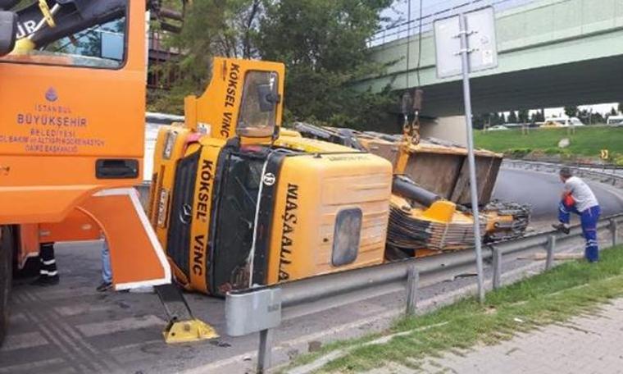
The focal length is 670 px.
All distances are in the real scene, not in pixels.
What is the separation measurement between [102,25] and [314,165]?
8.16ft

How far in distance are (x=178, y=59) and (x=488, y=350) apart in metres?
21.7

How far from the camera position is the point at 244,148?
23.5ft

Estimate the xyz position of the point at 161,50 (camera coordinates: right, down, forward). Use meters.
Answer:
(-2.33, -2.13, 10.52)

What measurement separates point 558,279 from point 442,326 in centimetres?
350

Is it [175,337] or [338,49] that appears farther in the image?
[338,49]

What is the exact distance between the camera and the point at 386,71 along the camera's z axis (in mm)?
27672

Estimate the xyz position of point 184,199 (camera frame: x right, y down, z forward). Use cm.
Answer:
(-139, 14, 737)

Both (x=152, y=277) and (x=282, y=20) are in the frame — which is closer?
(x=152, y=277)

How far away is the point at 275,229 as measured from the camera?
6.62 m

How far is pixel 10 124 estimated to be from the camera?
4.25 metres

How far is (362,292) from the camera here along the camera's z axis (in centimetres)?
589

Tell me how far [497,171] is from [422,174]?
143 inches

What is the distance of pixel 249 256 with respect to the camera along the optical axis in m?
6.82

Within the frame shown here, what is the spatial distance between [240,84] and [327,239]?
2.21 meters

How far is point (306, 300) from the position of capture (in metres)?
5.20

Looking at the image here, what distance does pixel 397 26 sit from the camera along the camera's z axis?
27.3 meters

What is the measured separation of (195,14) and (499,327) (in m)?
21.4

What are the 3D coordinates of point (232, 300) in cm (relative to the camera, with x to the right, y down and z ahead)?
(-52, 74, 442)

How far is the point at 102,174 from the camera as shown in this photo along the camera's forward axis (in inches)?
182

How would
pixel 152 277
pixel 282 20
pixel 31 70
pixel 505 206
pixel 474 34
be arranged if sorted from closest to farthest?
pixel 31 70
pixel 152 277
pixel 474 34
pixel 505 206
pixel 282 20

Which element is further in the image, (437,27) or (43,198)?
(437,27)

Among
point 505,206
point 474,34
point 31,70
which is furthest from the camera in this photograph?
point 505,206
